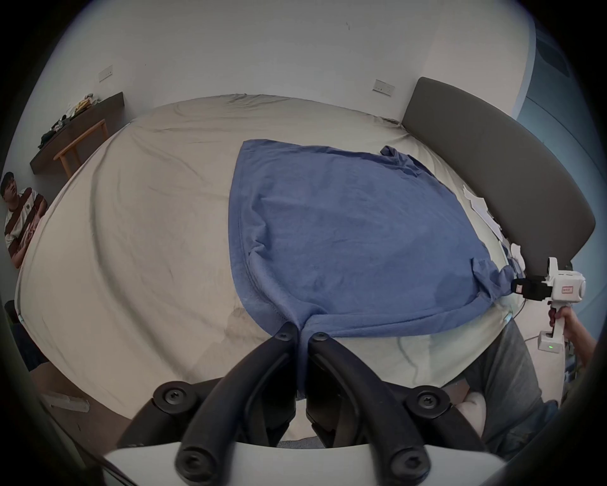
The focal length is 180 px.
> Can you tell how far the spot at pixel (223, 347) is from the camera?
6 in
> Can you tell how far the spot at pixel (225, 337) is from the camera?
7 in
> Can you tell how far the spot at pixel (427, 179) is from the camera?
19 in
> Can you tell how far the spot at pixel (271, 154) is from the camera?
16 in
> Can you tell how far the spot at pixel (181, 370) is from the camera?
5 in
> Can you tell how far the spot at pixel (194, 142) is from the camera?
16 in
